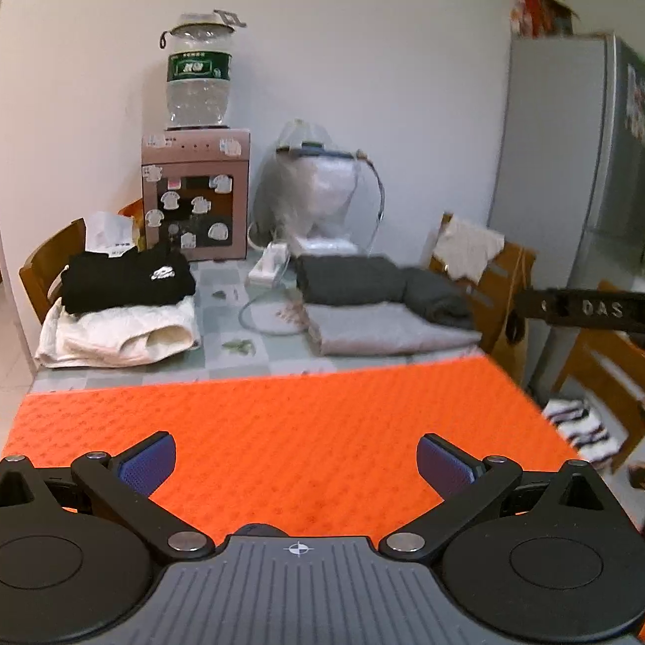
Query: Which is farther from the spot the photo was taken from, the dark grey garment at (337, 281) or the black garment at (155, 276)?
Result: the dark grey garment
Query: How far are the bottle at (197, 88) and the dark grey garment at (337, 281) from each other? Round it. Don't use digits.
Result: twenty-four inches
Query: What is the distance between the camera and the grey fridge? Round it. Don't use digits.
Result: thirty-two inches
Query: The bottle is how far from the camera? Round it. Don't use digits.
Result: twenty-nine inches
